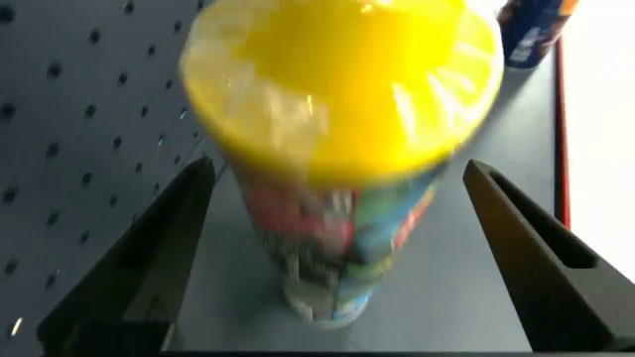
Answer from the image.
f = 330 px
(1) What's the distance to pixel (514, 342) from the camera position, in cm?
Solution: 21.9
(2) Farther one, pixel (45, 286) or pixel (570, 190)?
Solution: pixel (570, 190)
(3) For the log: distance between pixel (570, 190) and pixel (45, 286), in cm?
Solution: 39.3
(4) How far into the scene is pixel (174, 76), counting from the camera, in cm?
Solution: 21.5
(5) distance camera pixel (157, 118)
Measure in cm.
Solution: 21.2
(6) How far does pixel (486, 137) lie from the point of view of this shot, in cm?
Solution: 31.4
